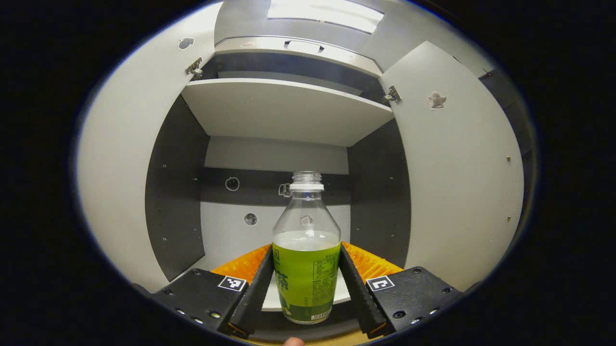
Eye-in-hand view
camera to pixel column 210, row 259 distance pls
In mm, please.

Depth: 320 mm.

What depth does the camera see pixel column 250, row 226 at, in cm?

Pixel column 250, row 226 sits about 38.5 cm away.

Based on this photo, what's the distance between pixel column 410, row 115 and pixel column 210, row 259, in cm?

Straight line: 66.7 cm.

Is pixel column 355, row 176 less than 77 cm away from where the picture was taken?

yes

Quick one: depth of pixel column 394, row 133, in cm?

About 31.4 cm.

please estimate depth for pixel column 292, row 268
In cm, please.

It's about 9.6 cm away.

